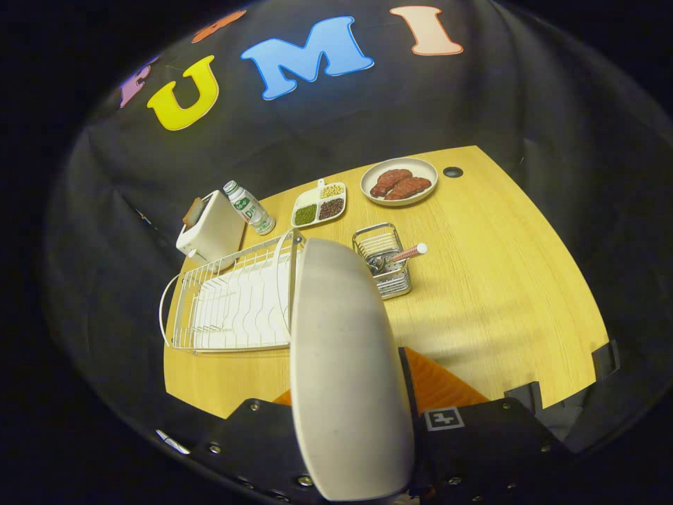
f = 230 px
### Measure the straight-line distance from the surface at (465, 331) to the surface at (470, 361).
Estimated: 56 millimetres.

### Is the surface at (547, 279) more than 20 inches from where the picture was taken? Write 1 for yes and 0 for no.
0

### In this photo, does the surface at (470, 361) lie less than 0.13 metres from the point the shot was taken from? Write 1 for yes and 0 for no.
0

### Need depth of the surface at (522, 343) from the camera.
It's about 227 millimetres away.

